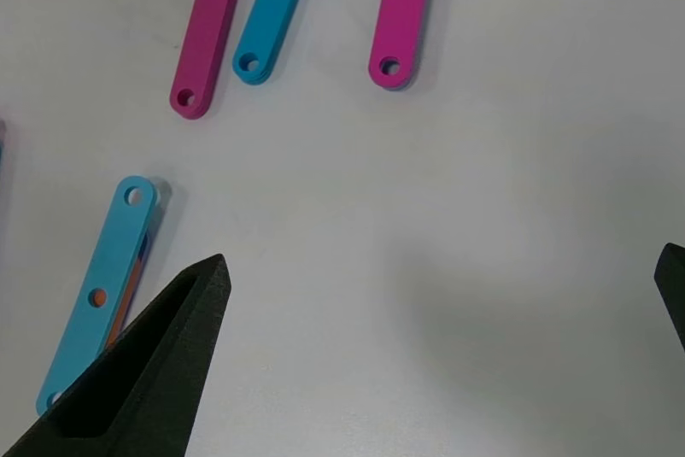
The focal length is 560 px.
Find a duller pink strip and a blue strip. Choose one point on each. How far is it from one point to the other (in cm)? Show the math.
Duller pink strip: pixel (409, 6), depth ~ 25.2 cm
Blue strip: pixel (125, 230), depth ~ 25.7 cm
Gap across the image ~ 16.6 cm
Depth gap = 25.7 - 25.2 = 0.5 cm
Distance = sqrt(gap across the image**2 + depth gap**2) = sqrt(16.6**2 + 0.5**2) = 16.6 cm
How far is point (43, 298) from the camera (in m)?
0.271
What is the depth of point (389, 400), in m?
0.239
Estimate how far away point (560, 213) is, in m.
0.241
